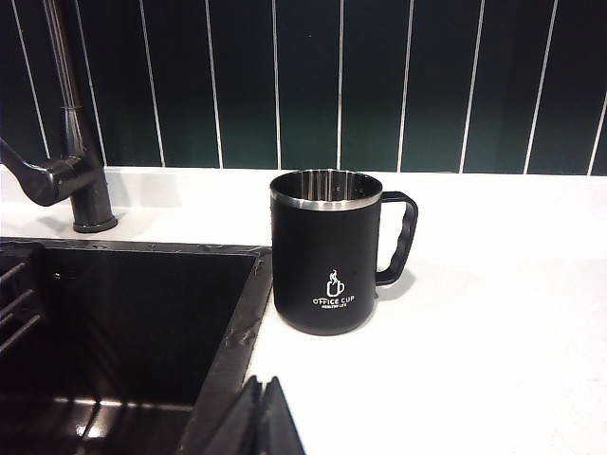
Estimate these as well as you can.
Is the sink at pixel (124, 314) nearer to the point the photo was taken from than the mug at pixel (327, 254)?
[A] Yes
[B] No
[B]
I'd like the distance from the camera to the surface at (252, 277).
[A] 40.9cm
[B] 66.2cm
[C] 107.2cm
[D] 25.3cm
[A]
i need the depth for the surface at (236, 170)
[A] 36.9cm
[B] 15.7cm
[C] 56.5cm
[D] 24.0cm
[C]
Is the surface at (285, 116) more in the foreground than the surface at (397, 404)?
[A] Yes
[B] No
[B]
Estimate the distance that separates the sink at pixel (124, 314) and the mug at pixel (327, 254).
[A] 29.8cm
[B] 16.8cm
[A]
